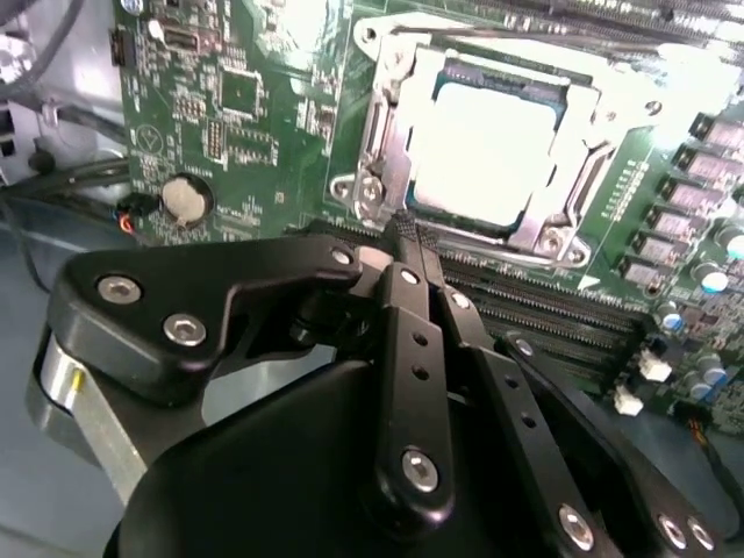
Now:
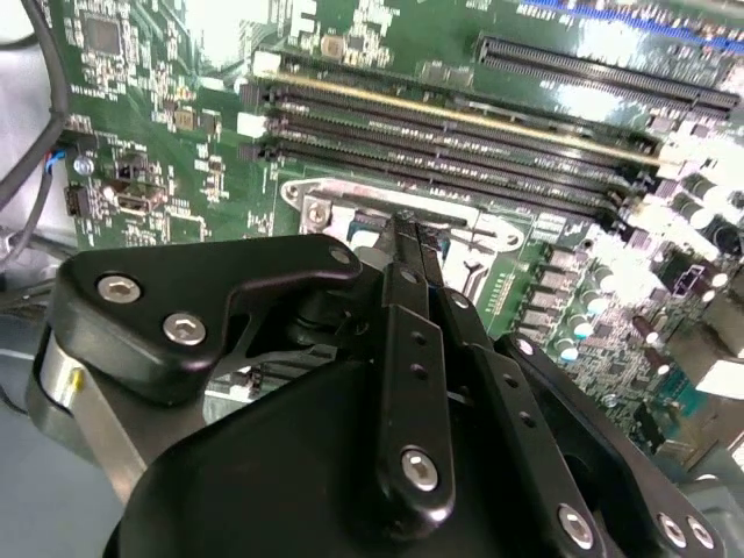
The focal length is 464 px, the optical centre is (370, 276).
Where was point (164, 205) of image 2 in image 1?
[217, 55]
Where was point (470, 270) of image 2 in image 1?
[589, 151]
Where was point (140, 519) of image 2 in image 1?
on the gripper
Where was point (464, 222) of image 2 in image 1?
[589, 80]
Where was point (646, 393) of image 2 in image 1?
out of view
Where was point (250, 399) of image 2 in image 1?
hidden
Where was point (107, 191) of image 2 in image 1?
[154, 24]
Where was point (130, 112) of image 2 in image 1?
out of view
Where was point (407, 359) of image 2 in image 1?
on the gripper
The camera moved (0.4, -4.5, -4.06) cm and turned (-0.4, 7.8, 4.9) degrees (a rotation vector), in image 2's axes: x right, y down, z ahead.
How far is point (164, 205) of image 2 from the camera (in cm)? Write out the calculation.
In image 1: (217, 55)
Lens distortion: small
Without the rotation = (217, 55) rotated by (0.4, -7.8, -4.9) degrees = (122, 55)
Shift in y = 55 - 205 = -150 px
Pixels from centre = 55 - 276 = -221 px
Depth = (focal length × move down - pixels from centre × move ahead) / shift = (464 × (-4.5) - (-221) × (-4.06)) / (-150) = (-2088 - 897.26) / (-150) = -2985.26 / (-150) = 19.9 cm
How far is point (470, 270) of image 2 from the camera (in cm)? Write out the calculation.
In image 1: (589, 151)
Lens distortion: small
Without the rotation = (589, 151) rotated by (0.4, -7.8, -4.9) degrees = (506, 139)
Shift in y = 139 - 270 = -131 px
Pixels from centre = 139 - 276 = -137 px
Depth = (focal length × move down - pixels from centre × move ahead) / shift = (464 × (-4.5) - (-137) × (-4.06)) / (-131) = (-2088 - 556.22) / (-131) = -2644.22 / (-131) = 20.2 cm
